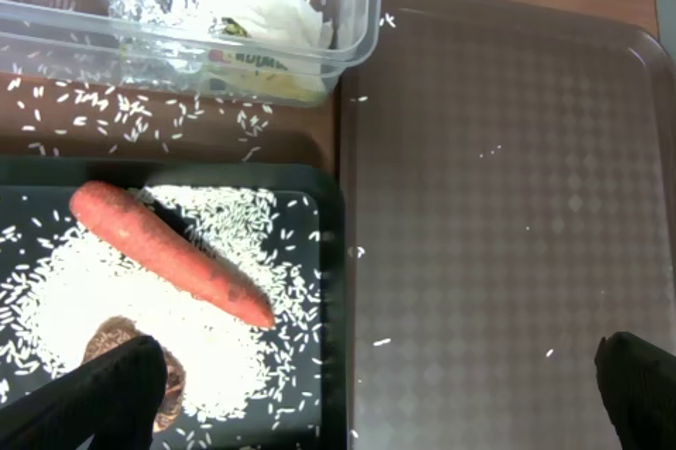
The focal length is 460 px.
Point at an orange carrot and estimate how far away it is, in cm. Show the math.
Pixel: (105, 208)
Edges: (76, 190), (275, 323)
Apparent size = √((275 − 76)² + (323 − 190)²) = 239 px
True size ≈ 13.4 cm
Distance from the camera = focal length × true size / apparent size = 460 × 13.4 / 239 = 25.8 cm
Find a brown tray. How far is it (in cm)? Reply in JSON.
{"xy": [515, 174], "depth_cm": 35.6}
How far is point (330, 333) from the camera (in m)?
0.29
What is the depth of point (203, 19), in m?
0.27
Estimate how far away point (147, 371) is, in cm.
8.9
